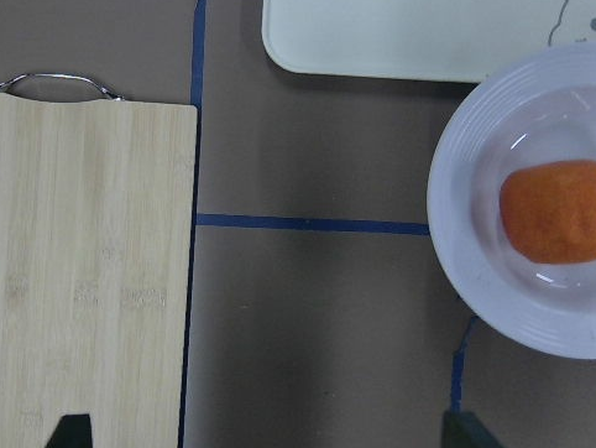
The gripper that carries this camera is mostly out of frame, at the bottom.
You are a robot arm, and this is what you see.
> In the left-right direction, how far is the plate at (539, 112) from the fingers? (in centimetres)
right: 22.7 centimetres
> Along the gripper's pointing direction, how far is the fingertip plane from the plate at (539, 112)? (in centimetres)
28.4 centimetres
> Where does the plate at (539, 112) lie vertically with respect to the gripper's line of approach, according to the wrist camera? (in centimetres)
up: 10.9 centimetres
